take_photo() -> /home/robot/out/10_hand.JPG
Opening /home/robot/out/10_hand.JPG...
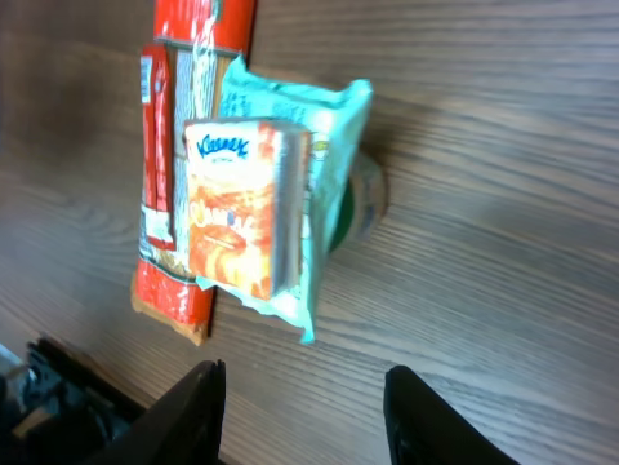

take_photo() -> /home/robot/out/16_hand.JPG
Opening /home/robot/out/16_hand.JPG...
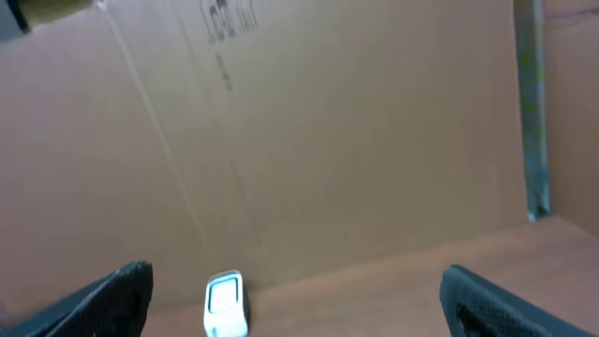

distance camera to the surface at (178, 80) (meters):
0.68
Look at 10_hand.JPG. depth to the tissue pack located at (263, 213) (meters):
0.17
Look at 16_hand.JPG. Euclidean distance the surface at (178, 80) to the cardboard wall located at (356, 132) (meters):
0.42
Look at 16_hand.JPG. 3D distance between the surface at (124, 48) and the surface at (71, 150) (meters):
0.29
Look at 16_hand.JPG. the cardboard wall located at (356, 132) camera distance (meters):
0.70
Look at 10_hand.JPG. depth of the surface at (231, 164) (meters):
0.17
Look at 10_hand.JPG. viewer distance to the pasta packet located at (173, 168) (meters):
0.33
